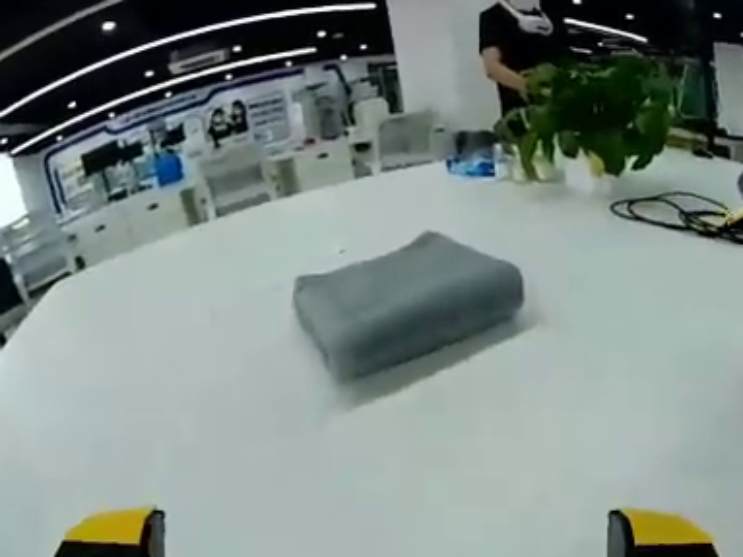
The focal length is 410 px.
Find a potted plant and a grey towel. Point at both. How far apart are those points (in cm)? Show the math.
Potted plant: pixel (586, 109), depth ≈ 62.8 cm
Grey towel: pixel (408, 301), depth ≈ 34.2 cm
Gap in the image plane ≈ 50.8 cm
Depth gap = 62.8 − 34.2 = 28.6 cm
Distance = √(gap in the image plane² + depth gap²) = √(50.8² + 28.6²) = 58.3 cm
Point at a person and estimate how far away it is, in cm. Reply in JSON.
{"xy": [515, 39], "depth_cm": 140.0}
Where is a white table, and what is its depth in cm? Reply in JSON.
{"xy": [377, 499], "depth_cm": 22.6}
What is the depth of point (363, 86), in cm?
547.8
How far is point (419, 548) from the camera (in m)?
0.20
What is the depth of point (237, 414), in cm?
30.6
